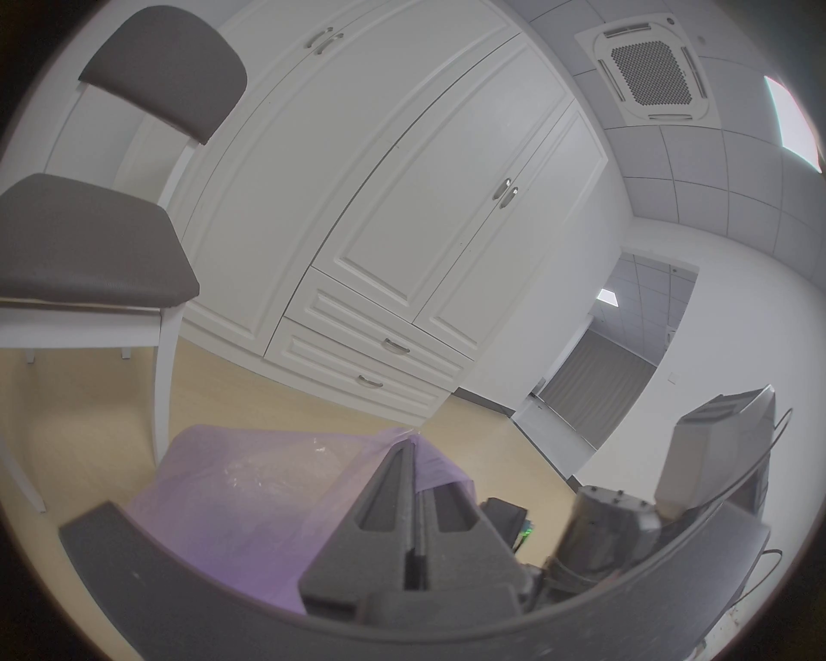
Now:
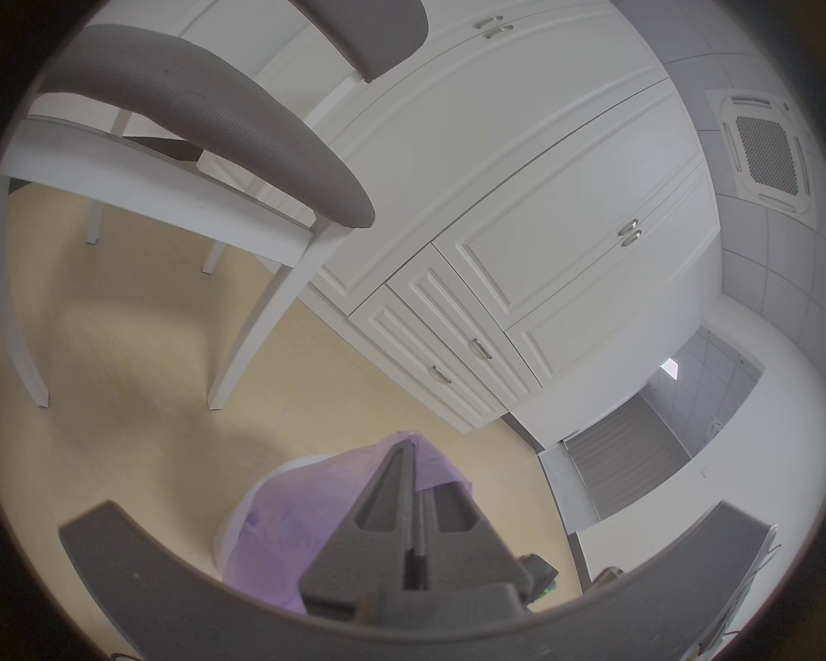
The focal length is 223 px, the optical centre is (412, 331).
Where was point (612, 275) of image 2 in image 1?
[500, 237]
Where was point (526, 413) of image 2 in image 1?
[477, 384]
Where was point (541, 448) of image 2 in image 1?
[511, 411]
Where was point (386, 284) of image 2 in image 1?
[285, 316]
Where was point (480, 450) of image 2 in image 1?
[442, 436]
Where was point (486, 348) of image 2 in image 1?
[401, 344]
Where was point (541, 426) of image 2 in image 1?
[499, 391]
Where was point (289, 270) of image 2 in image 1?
[157, 348]
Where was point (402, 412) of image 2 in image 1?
[346, 428]
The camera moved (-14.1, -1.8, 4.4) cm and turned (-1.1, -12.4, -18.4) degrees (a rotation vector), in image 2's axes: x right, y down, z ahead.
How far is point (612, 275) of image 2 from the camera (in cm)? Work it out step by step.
Same point in image 1: (500, 237)
Lens distortion: too large to triangulate
Depth by eye ≈ 62.8 cm
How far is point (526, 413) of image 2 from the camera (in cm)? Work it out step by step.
Same point in image 1: (477, 384)
Lens distortion: too large to triangulate
Depth by eye ≈ 175.1 cm
